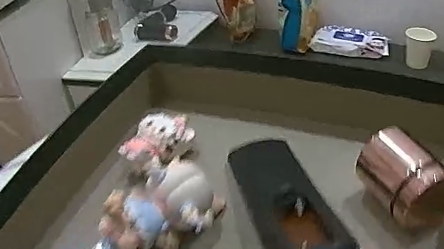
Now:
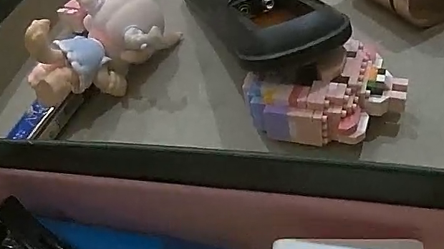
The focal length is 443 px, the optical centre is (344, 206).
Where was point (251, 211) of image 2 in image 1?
out of view
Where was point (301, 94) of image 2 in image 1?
out of view
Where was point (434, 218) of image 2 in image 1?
out of view
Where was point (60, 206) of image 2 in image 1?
out of view
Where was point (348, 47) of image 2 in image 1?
out of view
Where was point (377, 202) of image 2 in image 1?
out of view
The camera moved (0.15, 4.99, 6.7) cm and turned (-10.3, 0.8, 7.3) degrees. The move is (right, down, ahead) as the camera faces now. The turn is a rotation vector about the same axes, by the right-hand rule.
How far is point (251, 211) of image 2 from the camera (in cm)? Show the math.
Same point in image 1: out of view, so can't triangulate
Estimated depth ≈ 11.6 cm
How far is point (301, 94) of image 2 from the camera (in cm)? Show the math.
Same point in image 1: out of view, so can't triangulate
Estimated depth ≈ 15.6 cm
